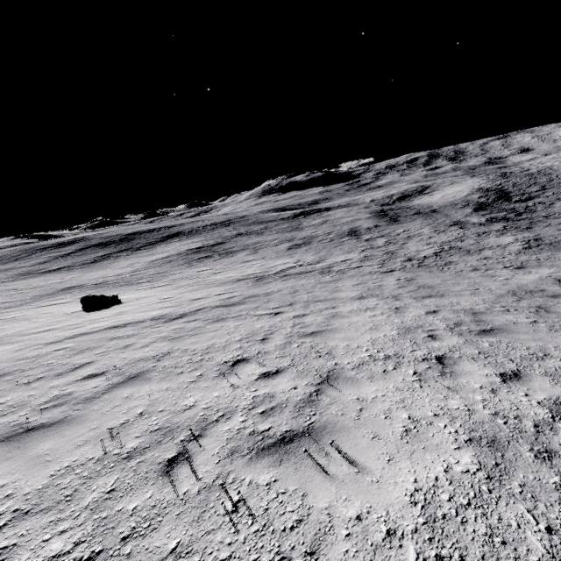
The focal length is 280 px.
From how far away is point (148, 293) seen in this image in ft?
63.6

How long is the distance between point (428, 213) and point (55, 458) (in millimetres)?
47381

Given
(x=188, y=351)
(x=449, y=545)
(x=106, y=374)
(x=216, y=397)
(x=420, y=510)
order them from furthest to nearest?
1. (x=188, y=351)
2. (x=106, y=374)
3. (x=216, y=397)
4. (x=420, y=510)
5. (x=449, y=545)

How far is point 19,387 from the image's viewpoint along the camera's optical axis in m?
6.18

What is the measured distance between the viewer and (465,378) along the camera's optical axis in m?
4.65

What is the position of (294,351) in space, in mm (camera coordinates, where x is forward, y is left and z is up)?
(6516, -336, -1639)

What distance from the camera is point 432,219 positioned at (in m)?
36.9

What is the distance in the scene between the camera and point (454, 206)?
142 feet

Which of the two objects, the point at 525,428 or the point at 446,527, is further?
the point at 525,428

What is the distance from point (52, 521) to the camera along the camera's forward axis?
280cm

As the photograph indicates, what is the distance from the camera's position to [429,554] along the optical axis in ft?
7.03

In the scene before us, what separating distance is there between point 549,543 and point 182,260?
122 ft

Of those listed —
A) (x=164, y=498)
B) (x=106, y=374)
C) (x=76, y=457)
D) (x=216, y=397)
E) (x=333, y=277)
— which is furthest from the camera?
(x=333, y=277)

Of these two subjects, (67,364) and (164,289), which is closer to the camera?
(67,364)

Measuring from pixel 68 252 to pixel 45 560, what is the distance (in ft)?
235

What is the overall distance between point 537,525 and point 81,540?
3.94 m

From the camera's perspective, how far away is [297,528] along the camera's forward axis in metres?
2.46

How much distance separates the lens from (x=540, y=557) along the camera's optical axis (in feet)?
6.73

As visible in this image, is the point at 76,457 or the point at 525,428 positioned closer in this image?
the point at 525,428

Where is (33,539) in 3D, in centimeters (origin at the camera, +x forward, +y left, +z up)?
(264, 232, -243)

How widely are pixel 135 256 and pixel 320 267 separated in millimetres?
37349

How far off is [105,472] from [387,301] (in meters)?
9.58

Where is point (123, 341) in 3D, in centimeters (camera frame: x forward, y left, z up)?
(876, 491, -190)
